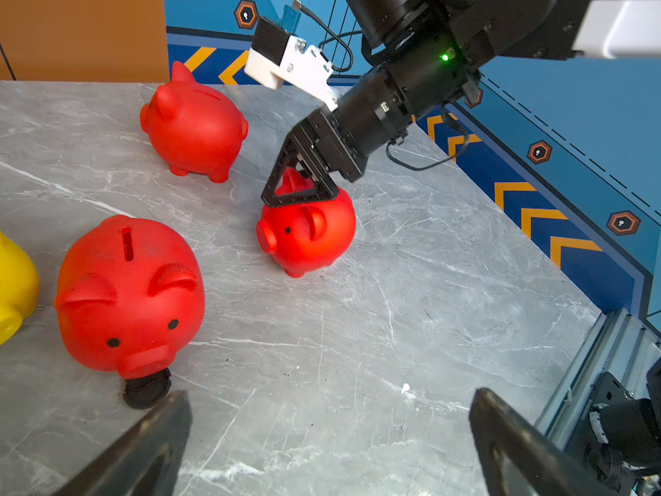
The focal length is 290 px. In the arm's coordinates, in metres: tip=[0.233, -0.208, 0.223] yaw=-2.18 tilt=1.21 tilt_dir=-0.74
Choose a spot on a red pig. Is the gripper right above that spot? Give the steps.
Red pig: at (129, 299)
Spot straight below the gripper: (246, 471)
Error right in the image ≈ -0.106 m
Error up in the image ≈ 0.077 m
Image right, in the arm's axes = (cos(yaw), sin(yaw)) = (cos(-2.18), sin(-2.18)) = (-0.572, -0.820)
Image up, in the arm's axes = (-sin(yaw), cos(yaw)) = (0.820, -0.572)
Move = error right · image right + error up · image up = -0.106 · (-0.572, -0.820) + 0.077 · (0.820, -0.572) = (0.124, 0.043) m
New position = tip + move = (0.233, -0.208) + (0.124, 0.043) = (0.357, -0.165) m
Length of the move = √(0.124² + 0.043²) = 0.131 m
Lined up (within 0.02 m)? 0.131 ≥ 0.02, so no
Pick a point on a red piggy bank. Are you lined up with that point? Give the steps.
Red piggy bank: at (195, 126)
Spot straight below the gripper: (246, 471)
Error right in the image ≈ -0.128 m
Error up in the image ≈ 0.299 m
Image right, in the arm's axes = (cos(yaw), sin(yaw)) = (cos(-2.18), sin(-2.18)) = (-0.572, -0.820)
Image up, in the arm's axes = (-sin(yaw), cos(yaw)) = (0.820, -0.572)
Move = error right · image right + error up · image up = -0.128 · (-0.572, -0.820) + 0.299 · (0.820, -0.572) = (0.318, -0.066) m
New position = tip + move = (0.233, -0.208) + (0.318, -0.066) = (0.551, -0.274) m
Length of the move = √(0.318² + (-0.066)²) = 0.325 m
Lined up (within 0.02 m)? 0.325 ≥ 0.02, so no
